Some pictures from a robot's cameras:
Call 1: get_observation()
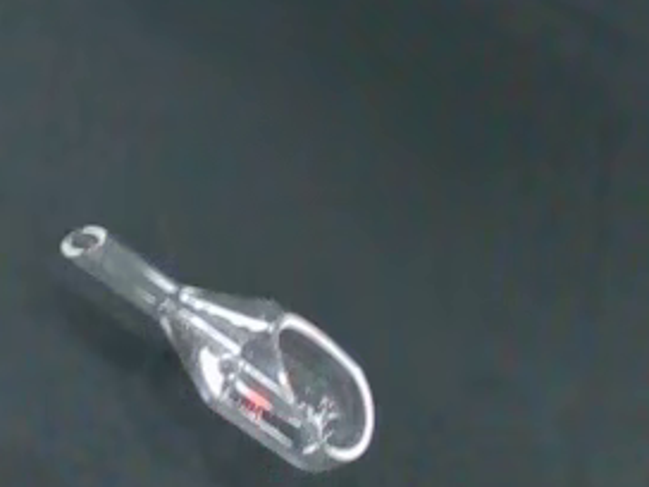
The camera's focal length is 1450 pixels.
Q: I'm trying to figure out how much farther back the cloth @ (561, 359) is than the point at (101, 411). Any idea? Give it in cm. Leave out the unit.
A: 11.6
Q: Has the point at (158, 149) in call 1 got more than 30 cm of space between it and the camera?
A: Yep.
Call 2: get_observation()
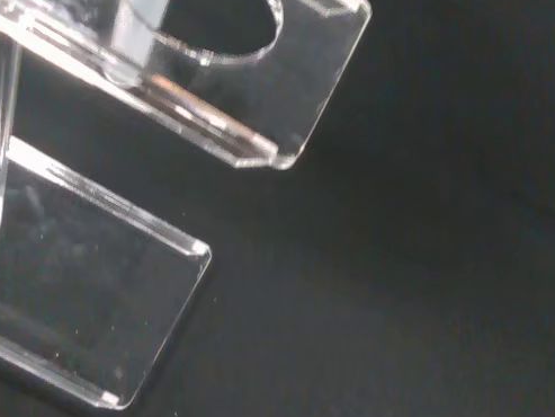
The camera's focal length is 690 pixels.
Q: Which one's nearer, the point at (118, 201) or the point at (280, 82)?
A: point at (280, 82)
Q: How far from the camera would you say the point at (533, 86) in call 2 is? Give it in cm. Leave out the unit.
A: 56.1
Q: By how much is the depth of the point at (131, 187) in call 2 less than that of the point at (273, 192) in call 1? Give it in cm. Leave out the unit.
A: 11.6
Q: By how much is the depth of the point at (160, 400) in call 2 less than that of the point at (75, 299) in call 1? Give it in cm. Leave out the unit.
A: 10.3
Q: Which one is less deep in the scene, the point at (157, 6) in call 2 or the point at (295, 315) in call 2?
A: point at (157, 6) in call 2
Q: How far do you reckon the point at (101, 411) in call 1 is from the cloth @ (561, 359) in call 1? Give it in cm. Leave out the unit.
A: 18.5
